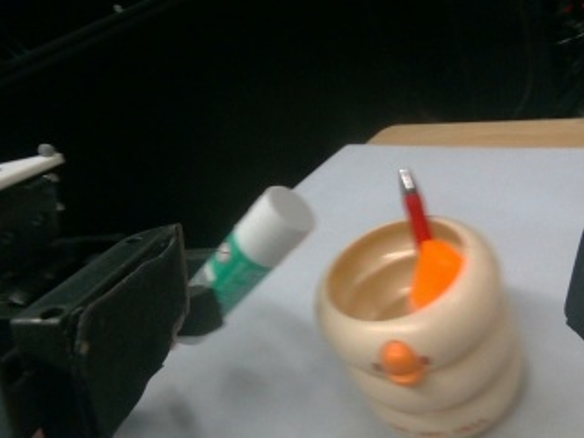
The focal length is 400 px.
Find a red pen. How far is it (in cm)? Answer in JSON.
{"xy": [411, 199], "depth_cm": 22.7}
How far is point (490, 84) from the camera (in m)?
1.43
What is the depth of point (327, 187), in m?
0.56
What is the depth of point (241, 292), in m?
0.18
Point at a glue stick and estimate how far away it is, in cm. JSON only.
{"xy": [274, 223], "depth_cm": 16.0}
